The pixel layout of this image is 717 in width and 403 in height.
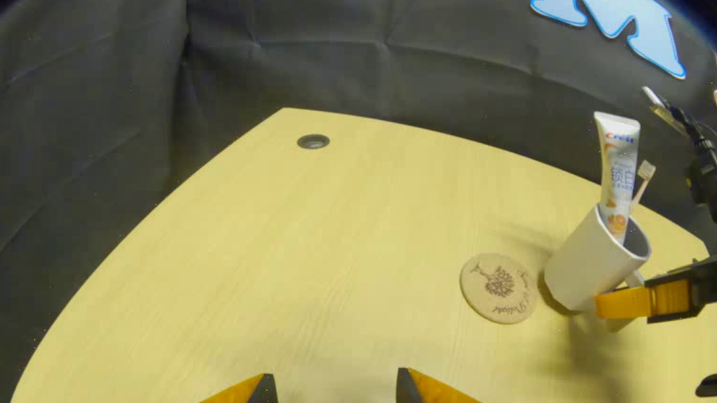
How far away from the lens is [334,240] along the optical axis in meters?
0.346

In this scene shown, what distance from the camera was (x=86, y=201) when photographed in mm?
507

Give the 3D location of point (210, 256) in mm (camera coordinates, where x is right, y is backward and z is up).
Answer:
(-170, -312, -68)

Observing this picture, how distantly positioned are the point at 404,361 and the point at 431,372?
0.028 metres

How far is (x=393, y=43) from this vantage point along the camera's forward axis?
1.872 feet

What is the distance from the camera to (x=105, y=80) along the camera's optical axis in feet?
1.475

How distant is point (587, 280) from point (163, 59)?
3.169ft

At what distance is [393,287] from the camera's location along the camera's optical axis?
0.976 feet

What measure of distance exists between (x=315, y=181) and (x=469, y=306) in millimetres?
286

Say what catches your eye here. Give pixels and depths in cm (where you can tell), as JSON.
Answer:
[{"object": "desktop", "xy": [292, 264], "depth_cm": 31.3}, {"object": "cup", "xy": [592, 257]}, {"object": "coaster", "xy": [498, 287], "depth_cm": 30.1}]

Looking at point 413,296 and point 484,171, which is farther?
point 484,171

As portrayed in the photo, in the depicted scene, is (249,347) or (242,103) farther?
(242,103)

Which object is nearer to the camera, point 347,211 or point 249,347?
point 249,347

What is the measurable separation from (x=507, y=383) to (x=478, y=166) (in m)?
0.406

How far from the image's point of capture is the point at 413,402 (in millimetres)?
99

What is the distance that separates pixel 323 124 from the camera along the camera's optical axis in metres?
0.614

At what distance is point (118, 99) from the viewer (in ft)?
1.689

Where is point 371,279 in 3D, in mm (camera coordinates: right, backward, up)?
(14, -304, -91)
